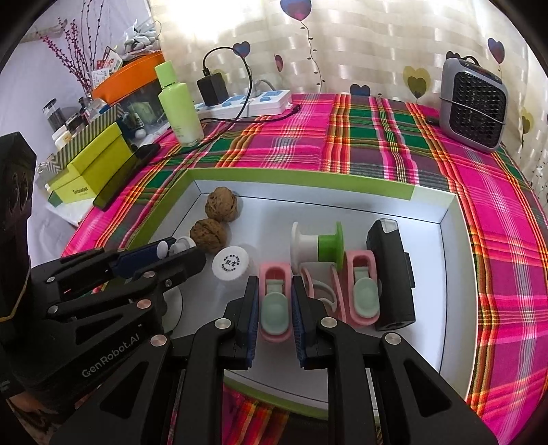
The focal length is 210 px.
Q1. For this image, determine the depth of the tray @ (445, 219).
A: 123 millimeters
B: 58 millimeters
A1. A

Q2. Compute the depth difference, the spot at (121, 274) minus the spot at (149, 293).
A: 46 millimeters
B: 15 millimeters
C: 26 millimeters
A2. C

Q3. When you look at this photo, can you tell me which of the two, the spot at (387, 198) or the pink clip @ (274, 304), is positioned farther away from the camera that took it?
A: the pink clip @ (274, 304)
B: the spot at (387, 198)
A3. B

Q4. What's the distance to the spot at (157, 201) from the camera position?
A: 795 millimeters
B: 431 millimeters
C: 234 millimeters
D: 1465 millimeters
A4. C

Q5. Camera-to-spot at (365, 139) range?
A: 226 millimeters
B: 433 millimeters
A5. A

Q6. Estimate the distance between the camera and the spot at (178, 326).
A: 247 millimeters
B: 131 millimeters
A6. B

Q7. How far from the camera would you say the spot at (159, 208) is?
A: 72 millimeters
B: 167 millimeters
C: 110 millimeters
D: 47 millimeters
A7. B

Q8. If I drew a straight line from the tray @ (445, 219) to the pink clip @ (274, 304), how long would it be?
A: 914 millimeters
B: 142 millimeters
C: 265 millimeters
D: 492 millimeters
A8. B

